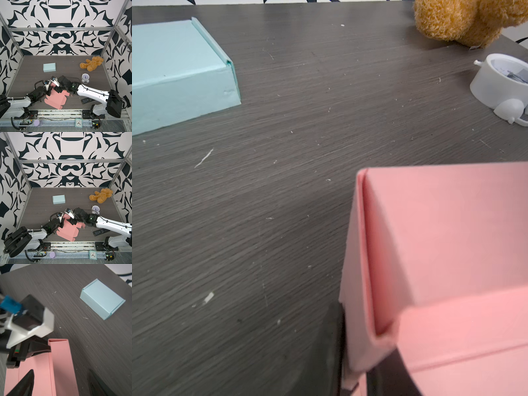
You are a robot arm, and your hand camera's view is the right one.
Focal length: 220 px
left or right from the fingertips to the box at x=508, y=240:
Right.
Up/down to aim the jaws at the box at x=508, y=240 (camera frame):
Up.
